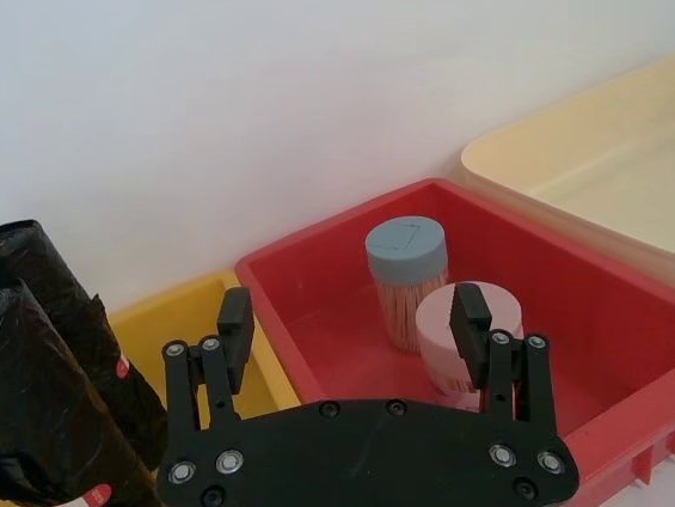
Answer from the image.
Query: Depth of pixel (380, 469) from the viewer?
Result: 0.104 m
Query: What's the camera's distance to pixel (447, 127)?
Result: 0.416 m
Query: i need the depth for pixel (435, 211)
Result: 0.403 m
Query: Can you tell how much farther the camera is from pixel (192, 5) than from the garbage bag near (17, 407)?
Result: 0.127 m
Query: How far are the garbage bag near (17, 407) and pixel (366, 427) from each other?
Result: 0.131 m
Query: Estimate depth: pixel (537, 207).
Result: 0.319 m
